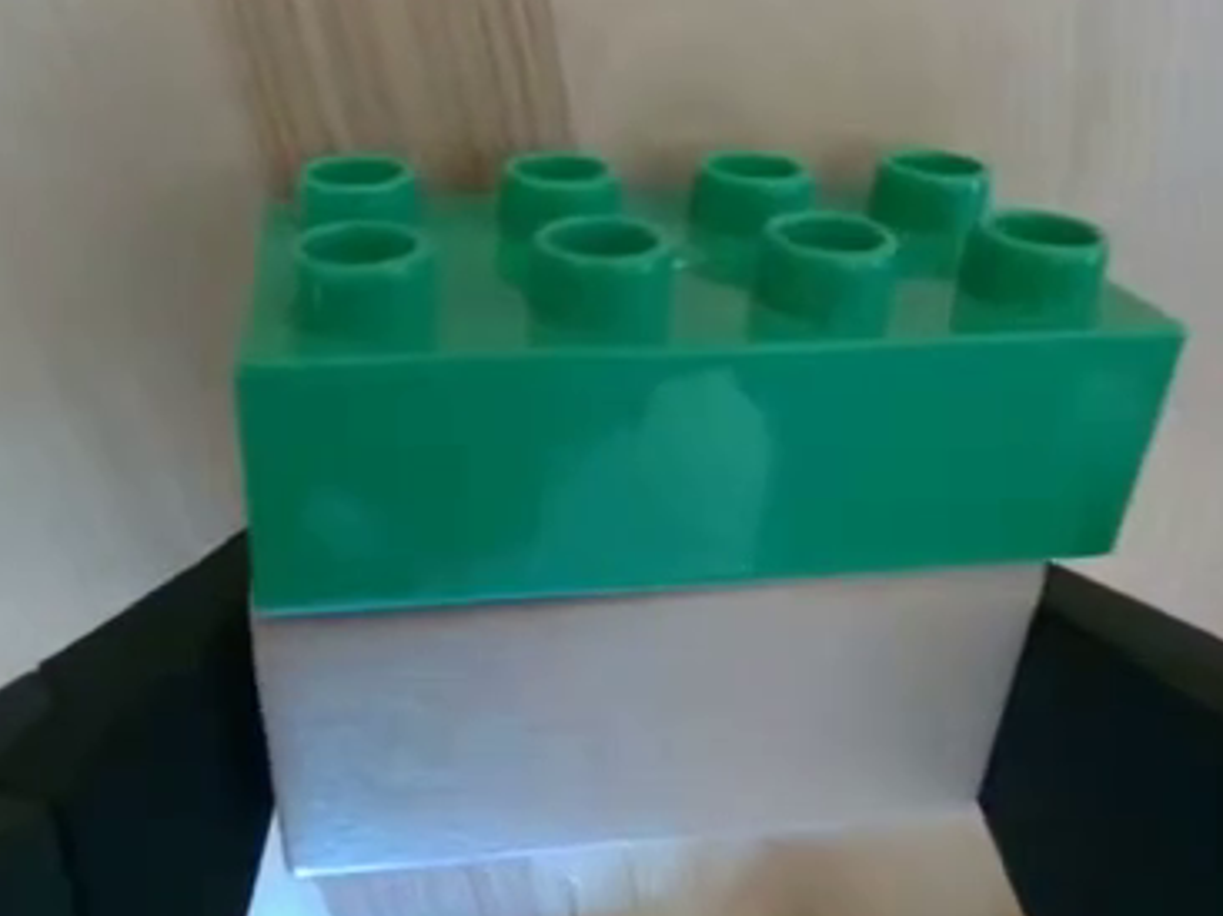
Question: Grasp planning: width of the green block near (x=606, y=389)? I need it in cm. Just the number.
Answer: 3.3

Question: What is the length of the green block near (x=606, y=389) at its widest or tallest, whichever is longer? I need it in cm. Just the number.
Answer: 6.3

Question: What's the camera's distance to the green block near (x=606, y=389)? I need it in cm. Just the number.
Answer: 7.1

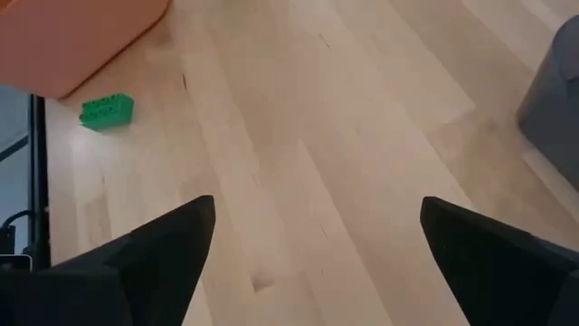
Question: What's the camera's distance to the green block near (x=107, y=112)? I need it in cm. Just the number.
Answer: 35.2

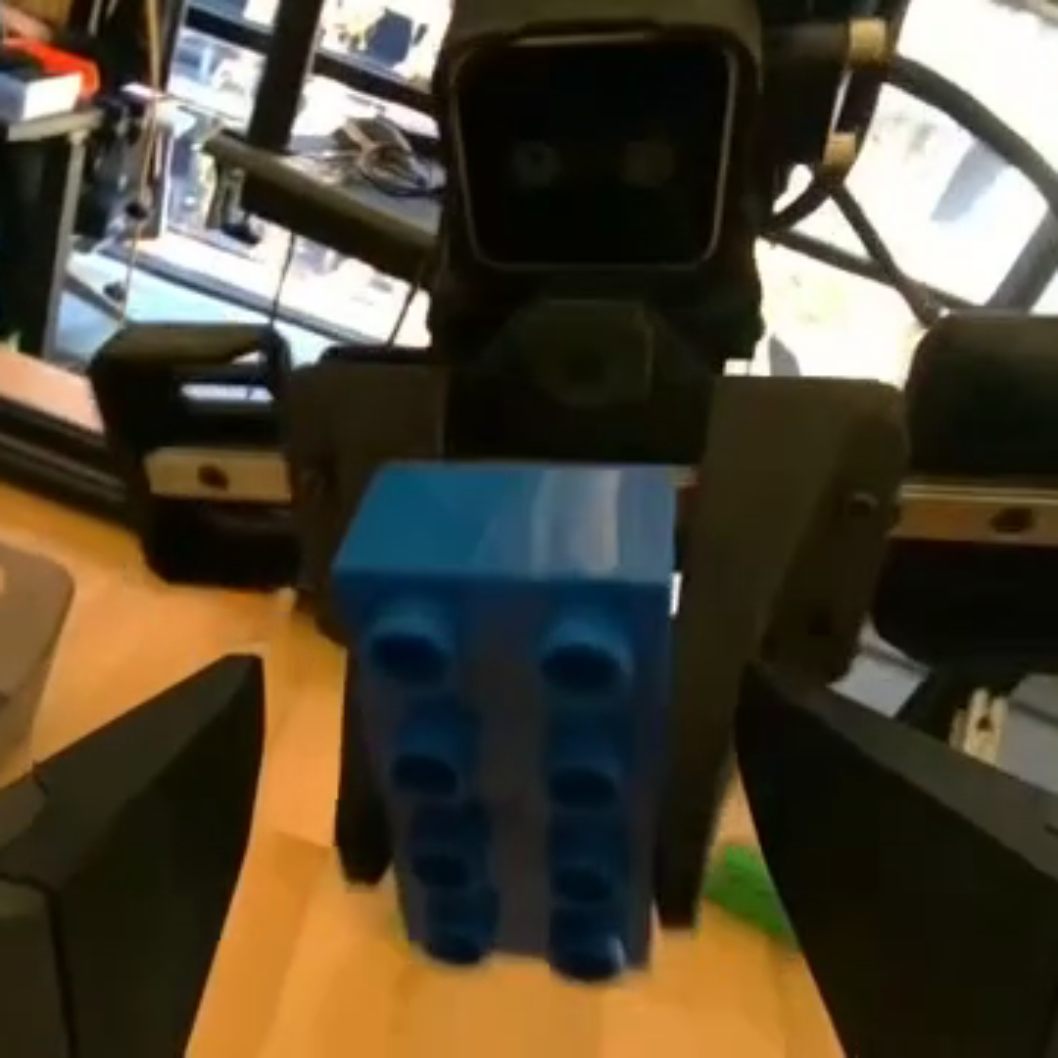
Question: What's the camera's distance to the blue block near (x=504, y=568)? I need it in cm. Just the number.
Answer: 8.7

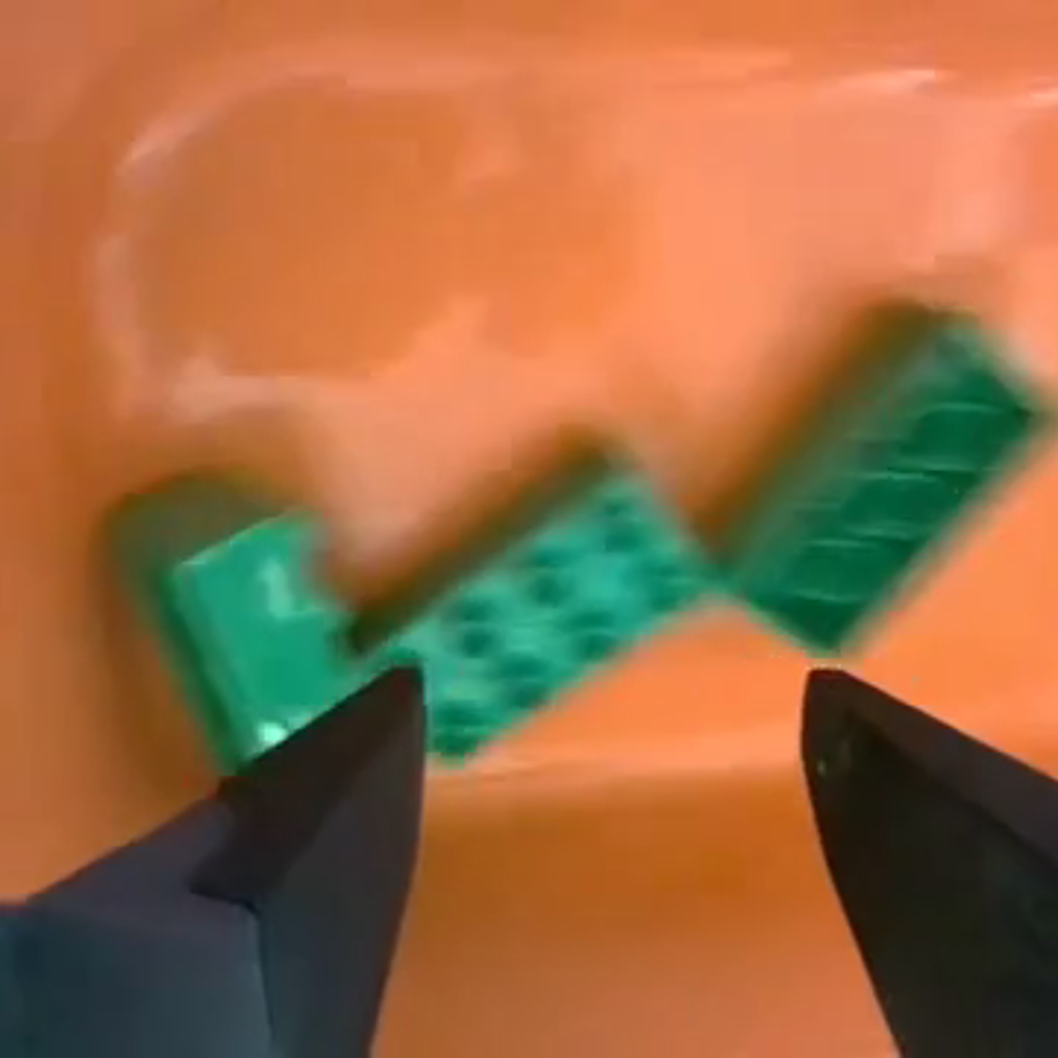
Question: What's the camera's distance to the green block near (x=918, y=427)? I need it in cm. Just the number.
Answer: 20.2

